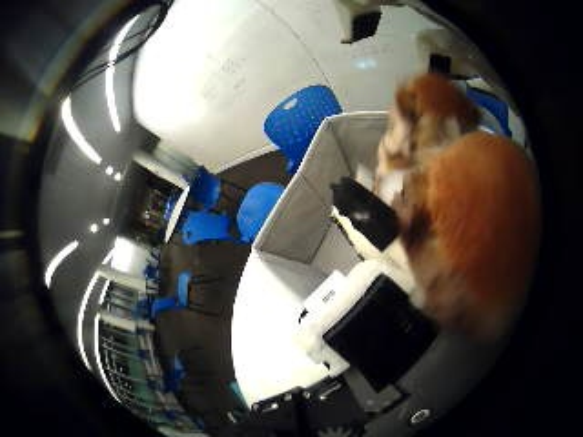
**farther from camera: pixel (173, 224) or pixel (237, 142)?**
Pixel (237, 142)

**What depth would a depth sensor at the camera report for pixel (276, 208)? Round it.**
Approximately 16 centimeters

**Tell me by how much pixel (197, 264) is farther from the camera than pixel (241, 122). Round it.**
Approximately 43 centimeters

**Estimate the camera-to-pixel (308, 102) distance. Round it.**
Approximately 61 centimeters

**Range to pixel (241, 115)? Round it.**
Approximately 163 centimeters

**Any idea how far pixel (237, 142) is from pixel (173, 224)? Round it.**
Approximately 176 centimeters

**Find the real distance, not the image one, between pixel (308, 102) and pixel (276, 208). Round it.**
Approximately 76 centimeters

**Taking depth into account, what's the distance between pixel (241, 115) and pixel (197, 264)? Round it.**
Approximately 267 centimeters

